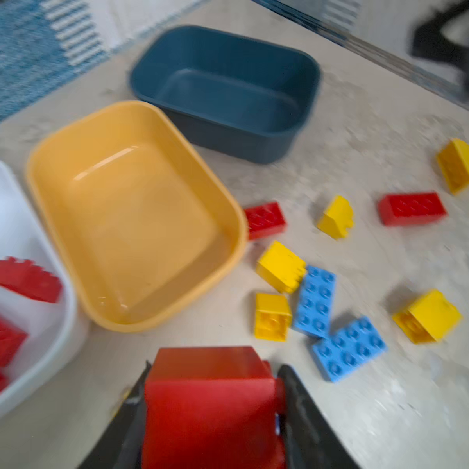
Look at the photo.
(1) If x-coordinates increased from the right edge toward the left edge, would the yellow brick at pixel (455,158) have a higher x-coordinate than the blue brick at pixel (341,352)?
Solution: no
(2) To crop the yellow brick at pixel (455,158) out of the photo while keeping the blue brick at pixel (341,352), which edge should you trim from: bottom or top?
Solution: top
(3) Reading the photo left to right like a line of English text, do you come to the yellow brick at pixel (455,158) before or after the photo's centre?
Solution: after
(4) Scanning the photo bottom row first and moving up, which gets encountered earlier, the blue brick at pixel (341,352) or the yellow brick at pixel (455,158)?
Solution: the blue brick
